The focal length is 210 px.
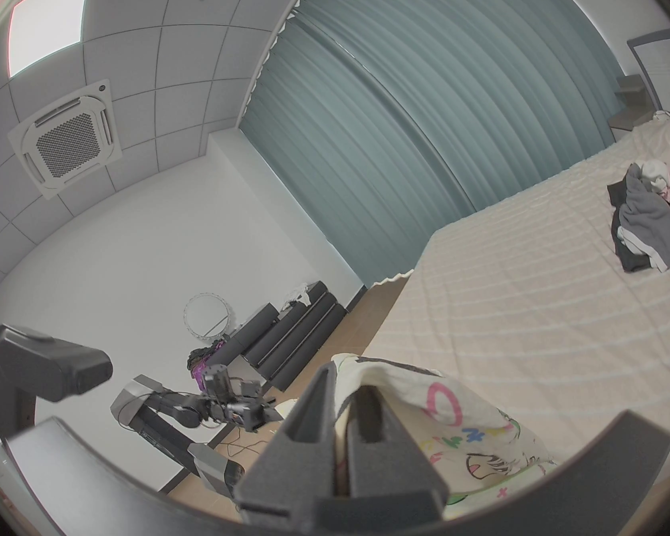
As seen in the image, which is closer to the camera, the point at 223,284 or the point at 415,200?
the point at 415,200

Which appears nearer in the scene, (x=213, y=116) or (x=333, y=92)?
(x=333, y=92)

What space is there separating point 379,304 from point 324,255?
0.92 m

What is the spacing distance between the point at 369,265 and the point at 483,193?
152.3cm

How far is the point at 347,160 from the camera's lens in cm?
185.0

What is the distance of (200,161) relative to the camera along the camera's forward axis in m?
2.33

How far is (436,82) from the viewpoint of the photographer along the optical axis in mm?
1040

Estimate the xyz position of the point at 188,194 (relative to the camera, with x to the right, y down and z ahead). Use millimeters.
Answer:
(-1841, -897, 2148)

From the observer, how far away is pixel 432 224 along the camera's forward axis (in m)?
1.75

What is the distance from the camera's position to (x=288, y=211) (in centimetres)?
249.1

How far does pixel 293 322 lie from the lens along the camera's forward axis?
2.15 metres

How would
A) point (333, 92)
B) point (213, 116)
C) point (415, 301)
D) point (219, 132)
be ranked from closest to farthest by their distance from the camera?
point (415, 301) → point (333, 92) → point (213, 116) → point (219, 132)

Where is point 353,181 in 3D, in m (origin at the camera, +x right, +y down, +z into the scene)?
(0.184, -0.862, 1.970)

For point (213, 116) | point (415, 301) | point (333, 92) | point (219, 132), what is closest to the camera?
point (415, 301)

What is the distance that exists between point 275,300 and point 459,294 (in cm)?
208.6

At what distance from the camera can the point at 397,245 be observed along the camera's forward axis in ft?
6.99

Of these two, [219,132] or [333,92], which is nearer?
[333,92]

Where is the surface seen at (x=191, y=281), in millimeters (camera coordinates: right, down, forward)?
(-1562, 162, 1969)

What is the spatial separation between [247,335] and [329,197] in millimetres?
1689

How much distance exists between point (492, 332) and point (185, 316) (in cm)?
243.8

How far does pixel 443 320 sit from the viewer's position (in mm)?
725

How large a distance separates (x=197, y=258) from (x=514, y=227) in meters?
2.74

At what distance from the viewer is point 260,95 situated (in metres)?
1.89
